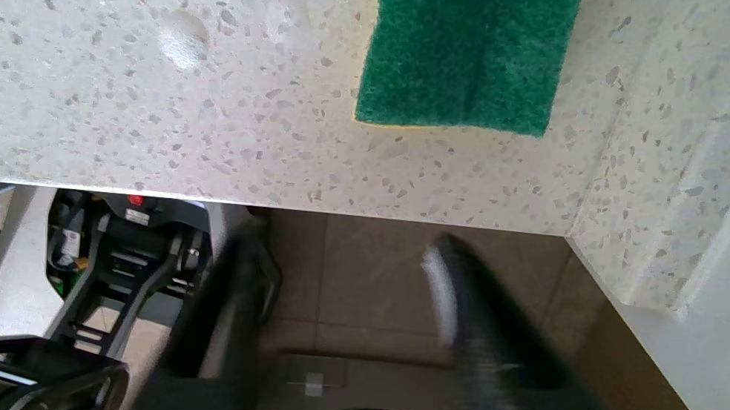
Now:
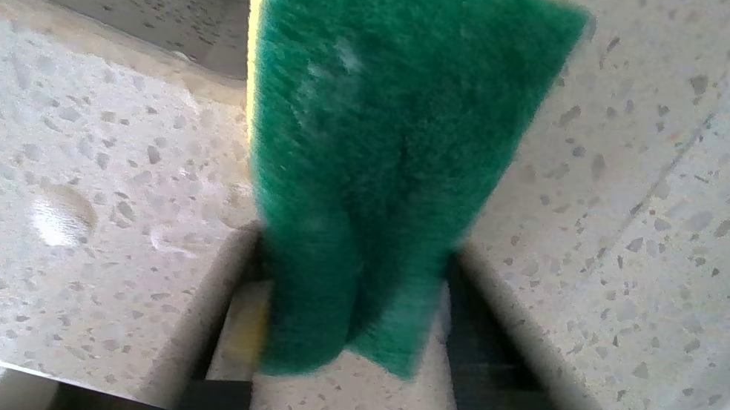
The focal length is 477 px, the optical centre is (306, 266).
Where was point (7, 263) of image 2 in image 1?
[155, 98]
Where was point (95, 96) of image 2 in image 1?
out of view
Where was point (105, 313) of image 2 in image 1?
[235, 124]
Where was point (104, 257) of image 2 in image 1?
[222, 69]
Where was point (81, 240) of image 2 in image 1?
[202, 57]
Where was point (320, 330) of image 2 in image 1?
[404, 50]
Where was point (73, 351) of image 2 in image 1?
[219, 168]
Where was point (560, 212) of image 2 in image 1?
out of view
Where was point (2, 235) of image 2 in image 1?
[147, 73]
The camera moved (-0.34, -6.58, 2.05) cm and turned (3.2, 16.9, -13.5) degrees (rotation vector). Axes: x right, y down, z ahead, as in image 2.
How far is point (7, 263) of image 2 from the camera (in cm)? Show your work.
Match in image 1: (155, 98)
Lens distortion: small
Corrected for the turn = (155, 98) rotated by (-3.2, -16.9, 13.5) degrees = (35, 55)
Shift in y = 55 - 263 = -208 px
Pixels from centre = 55 - 266 = -211 px
Depth = (focal length · move down - pixels from centre · move ahead) / shift = (477 · (-6.58) - (-211) · 2.05) / (-208) = (-3138.66 - (-432.55)) / (-208) = -2706.11 / (-208) = 13.0 cm
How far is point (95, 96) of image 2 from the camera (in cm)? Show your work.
Match in image 1: out of view, so can't triangulate
Depth ≈ 11.0 cm
